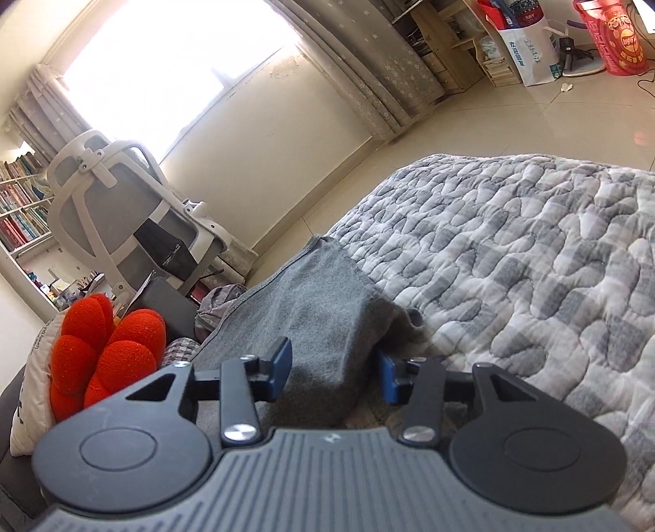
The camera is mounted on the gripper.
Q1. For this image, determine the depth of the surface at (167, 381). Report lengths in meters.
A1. about 0.07 metres

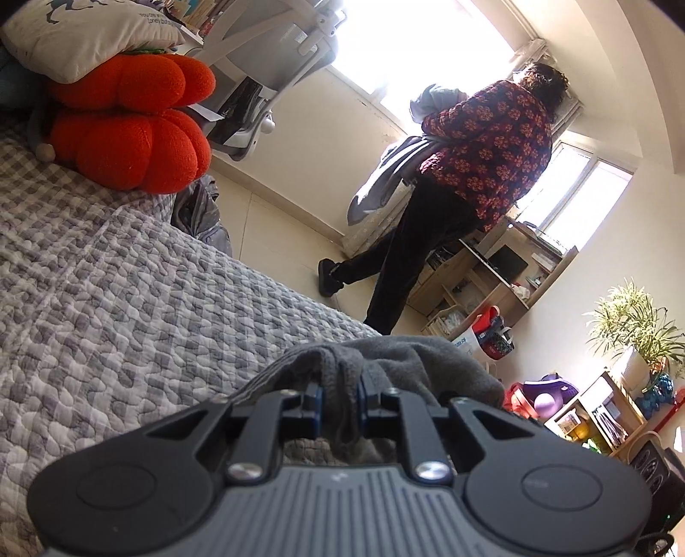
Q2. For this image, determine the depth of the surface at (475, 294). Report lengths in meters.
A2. about 2.41 metres

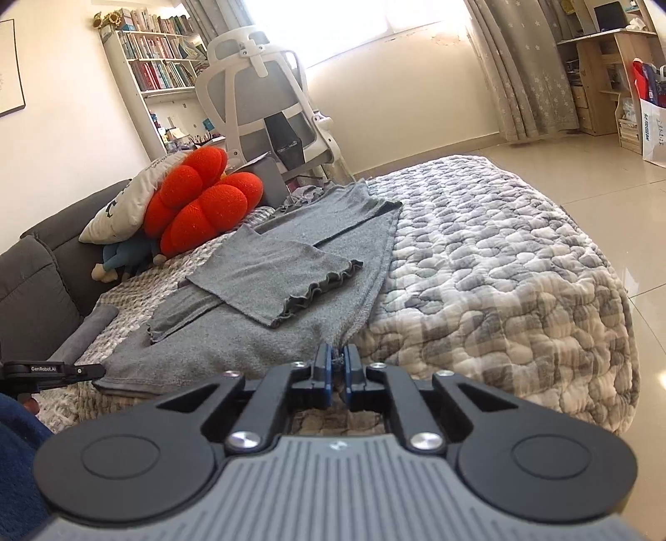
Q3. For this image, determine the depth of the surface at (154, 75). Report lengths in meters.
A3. about 1.37 metres

